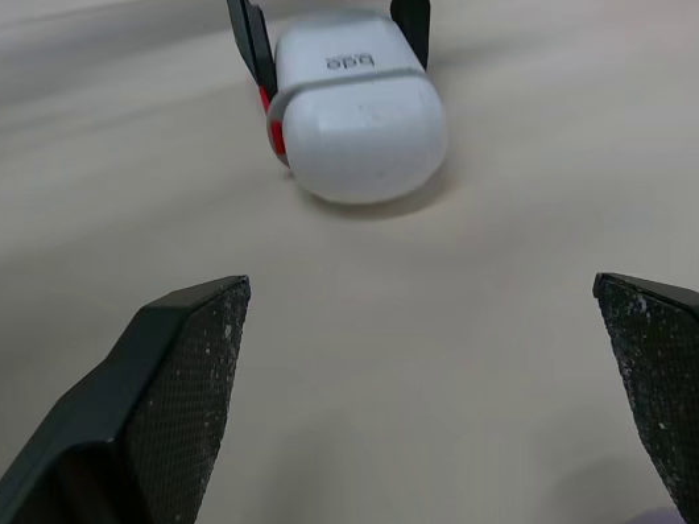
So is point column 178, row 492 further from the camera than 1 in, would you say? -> Yes
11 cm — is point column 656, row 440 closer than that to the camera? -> Yes
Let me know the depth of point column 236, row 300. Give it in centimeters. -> Point column 236, row 300 sits about 9.7 cm away.
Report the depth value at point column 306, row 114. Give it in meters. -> About 0.191 m from the camera.
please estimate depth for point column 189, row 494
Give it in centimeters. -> It's 7.3 cm away.
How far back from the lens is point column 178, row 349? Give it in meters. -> 0.069 m.
